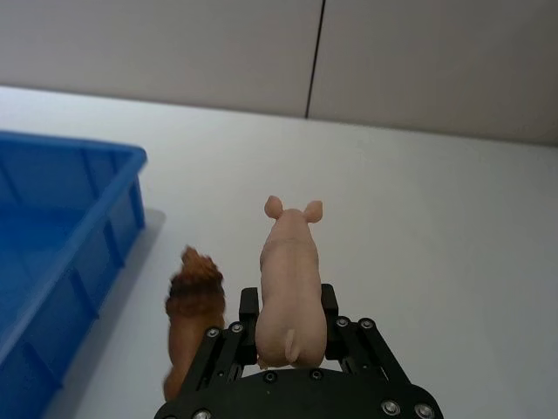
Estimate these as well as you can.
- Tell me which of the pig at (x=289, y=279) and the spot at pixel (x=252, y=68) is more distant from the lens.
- The spot at pixel (x=252, y=68).
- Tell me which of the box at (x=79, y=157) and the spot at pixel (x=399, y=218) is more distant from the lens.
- The spot at pixel (x=399, y=218).
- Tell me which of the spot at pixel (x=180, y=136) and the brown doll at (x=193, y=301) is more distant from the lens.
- The spot at pixel (x=180, y=136).
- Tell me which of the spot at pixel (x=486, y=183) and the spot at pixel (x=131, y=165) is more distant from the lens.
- The spot at pixel (x=486, y=183).
